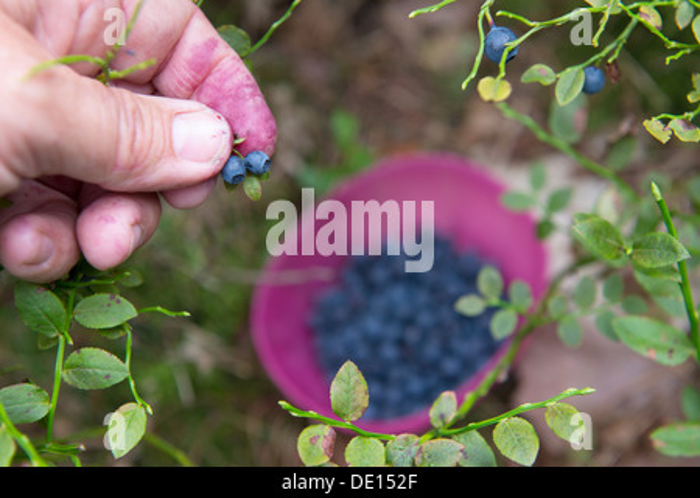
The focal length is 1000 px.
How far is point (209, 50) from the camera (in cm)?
31.2
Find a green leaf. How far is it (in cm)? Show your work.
Pixel: (654, 340)
Opposite edges: (613, 322), (693, 354)
Size in pixels = sqrt((693 - 613)^2 + (354 - 322)^2) = 86 px
Physical size: about 2.6 cm
Distance from the camera = focal length * physical size / size in pixels = 1000 * 2.6 / 86 = 30.2 cm
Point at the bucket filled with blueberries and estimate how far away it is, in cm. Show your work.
Pixel: (391, 287)
Opposite edges: (276, 383), (503, 190)
Size in pixels = sqrt((503 - 276)^2 + (383 - 190)^2) = 298 px
Physical size: about 14.4 cm
Distance from the camera = focal length * physical size / size in pixels = 1000 * 14.4 / 298 = 48.3 cm
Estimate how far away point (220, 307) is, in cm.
48.0
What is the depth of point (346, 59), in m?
0.520
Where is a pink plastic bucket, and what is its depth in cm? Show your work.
Pixel: (316, 271)
Opposite edges: (260, 358), (503, 187)
Size in pixels = sqrt((503 - 260)^2 + (358 - 187)^2) = 297 px
Physical size: about 14.3 cm
Distance from the camera = focal length * physical size / size in pixels = 1000 * 14.3 / 297 = 48.1 cm
